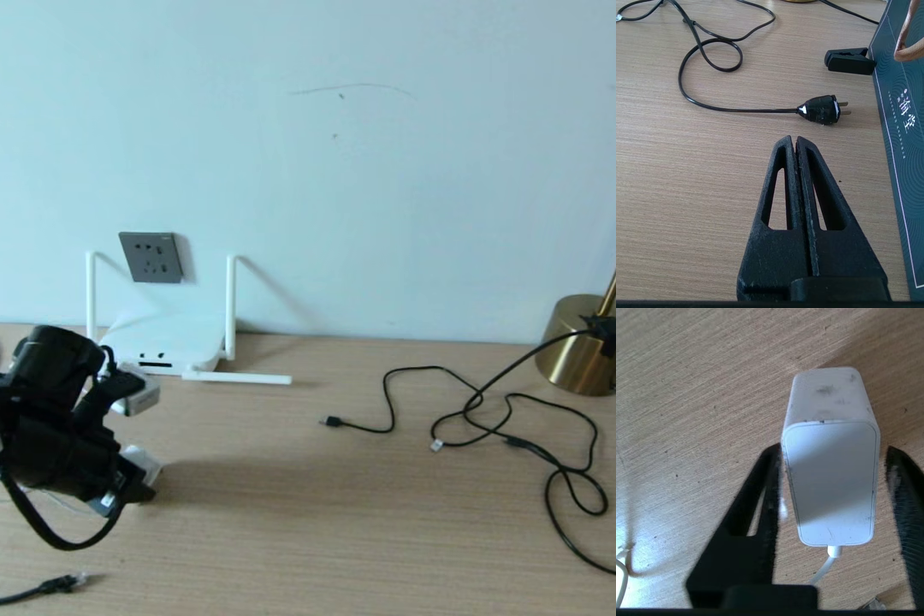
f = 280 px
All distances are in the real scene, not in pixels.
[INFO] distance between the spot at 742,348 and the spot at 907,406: 84 mm.
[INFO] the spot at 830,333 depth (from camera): 123 mm.
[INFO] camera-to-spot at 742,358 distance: 137 mm.
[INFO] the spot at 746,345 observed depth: 134 mm.
